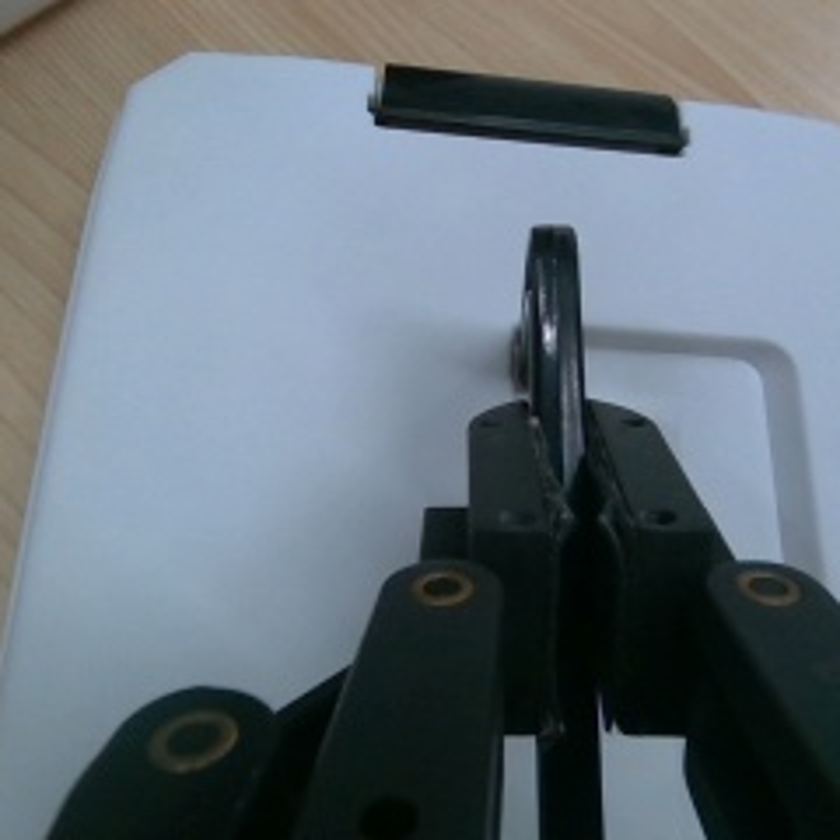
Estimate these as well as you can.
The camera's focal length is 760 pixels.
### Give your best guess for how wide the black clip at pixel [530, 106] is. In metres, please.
About 0.013 metres, judging by the image.

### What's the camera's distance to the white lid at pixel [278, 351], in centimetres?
14.9 centimetres, roughly.

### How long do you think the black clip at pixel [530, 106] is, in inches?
I make the black clip at pixel [530, 106] about 2.8 inches.

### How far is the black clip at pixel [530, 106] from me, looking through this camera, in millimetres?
The depth is 165 millimetres.

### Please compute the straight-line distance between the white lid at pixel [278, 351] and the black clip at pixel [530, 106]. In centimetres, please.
Approximately 7.6 centimetres.

